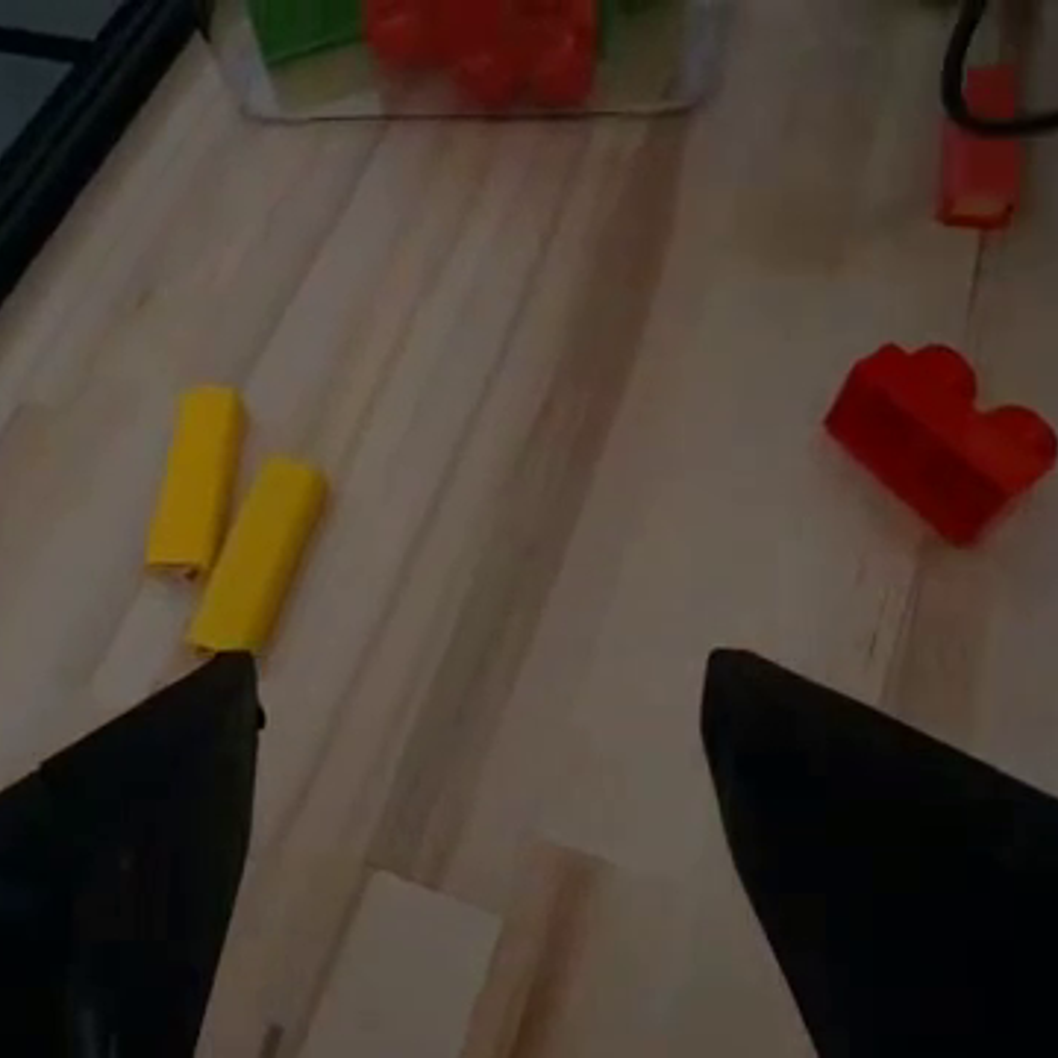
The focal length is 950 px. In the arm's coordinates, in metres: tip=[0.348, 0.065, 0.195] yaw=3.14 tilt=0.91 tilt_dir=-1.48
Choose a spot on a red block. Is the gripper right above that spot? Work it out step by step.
Red block: pixel (938, 442)
Spot straight below the gripper: (530, 959)
Error right in the image ≈ 0.138 m
Error up in the image ≈ 0.140 m
Image right, in the arm's axes = (cos(yaw), sin(yaw)) = (cos(3.14), sin(3.14)) = (-1.000, 0.002)
Image up, in the arm's axes = (-sin(yaw), cos(yaw)) = (-0.002, -1.000)
Move = error right · image right + error up · image up = 0.138 · (-1.000, 0.002) + 0.140 · (-0.002, -1.000) = (-0.138, -0.140) m
Target = tip + move = (0.348, 0.065) + (-0.138, -0.140) = (0.210, -0.075) m
Distance to move = √((-0.138)² + (-0.140)²) = 0.197 m
Lined up (within 0.02 m)? 0.197 ≥ 0.02, so no
